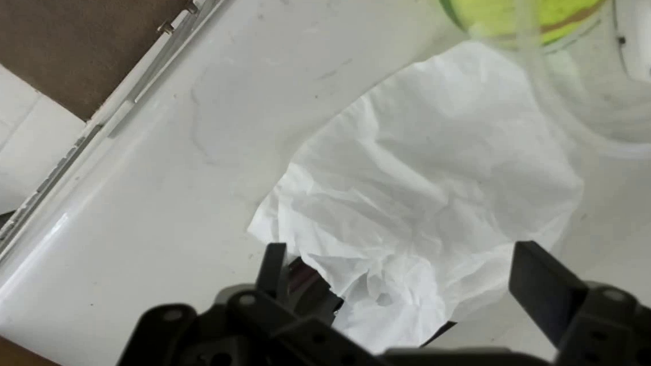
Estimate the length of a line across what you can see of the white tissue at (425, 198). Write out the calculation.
True span ≈ 13.7 cm
Edges: (329, 284), (535, 101)
Span in pixels = √((535 − 329)² + (284 − 101)²) = 276 px
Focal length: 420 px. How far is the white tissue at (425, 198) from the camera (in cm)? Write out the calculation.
Depth = focal length × true span ÷ span in pixels = 420 × 13.7 ÷ 276 = 20.8 cm
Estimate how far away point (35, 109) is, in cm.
128.5
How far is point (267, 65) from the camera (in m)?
0.178
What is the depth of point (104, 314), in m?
0.226
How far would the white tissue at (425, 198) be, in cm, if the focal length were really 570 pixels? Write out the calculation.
Depth = focal length × true span ÷ span in pixels = 570 × 13.7 ÷ 276 = 28.3 cm
